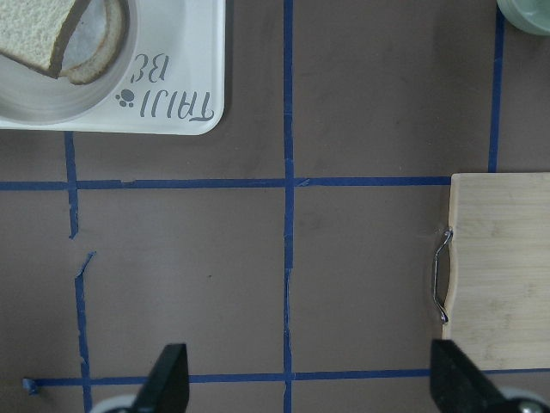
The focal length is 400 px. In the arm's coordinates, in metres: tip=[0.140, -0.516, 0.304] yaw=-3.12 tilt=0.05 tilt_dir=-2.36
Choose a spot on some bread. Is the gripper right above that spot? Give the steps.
Bread: pixel (37, 27)
Going straight down, the gripper lands at: (277, 237)
Error right in the picture ≈ -0.194 m
Error up in the picture ≈ 0.194 m
Picture right, in the arm's axes = (cos(yaw), sin(yaw)) = (cos(-3.12), sin(-3.12)) = (-1.000, -0.022)
Picture up, in the arm's axes = (-sin(yaw), cos(yaw)) = (0.022, -1.000)
Move = error right × picture right + error up × picture up = -0.194 × (-1.000, -0.022) + 0.194 × (0.022, -1.000) = (0.198, -0.190) m
Goal = tip + move = (0.140, -0.516) + (0.198, -0.190) = (0.338, -0.706) m
Length of the move = √(0.198² + (-0.190)²) = 0.274 m
Lined up (within 0.02 m)? 0.274 ≥ 0.02, so no
